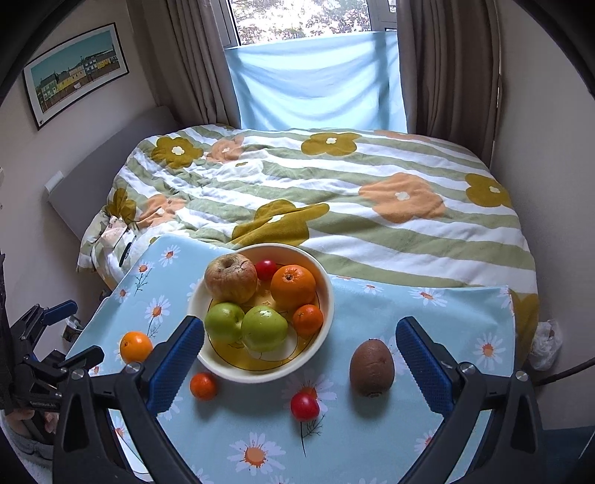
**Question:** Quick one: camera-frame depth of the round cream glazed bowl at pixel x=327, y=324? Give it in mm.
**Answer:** 245mm

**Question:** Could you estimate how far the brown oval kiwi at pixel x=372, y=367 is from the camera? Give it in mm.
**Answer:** 205mm

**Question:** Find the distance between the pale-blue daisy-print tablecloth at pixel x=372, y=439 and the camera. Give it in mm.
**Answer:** 178mm

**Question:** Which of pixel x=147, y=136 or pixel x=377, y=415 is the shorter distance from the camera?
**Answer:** pixel x=377, y=415

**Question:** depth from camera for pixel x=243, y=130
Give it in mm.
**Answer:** 1196mm

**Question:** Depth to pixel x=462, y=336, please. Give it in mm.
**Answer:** 227mm

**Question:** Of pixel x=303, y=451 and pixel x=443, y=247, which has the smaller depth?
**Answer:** pixel x=303, y=451

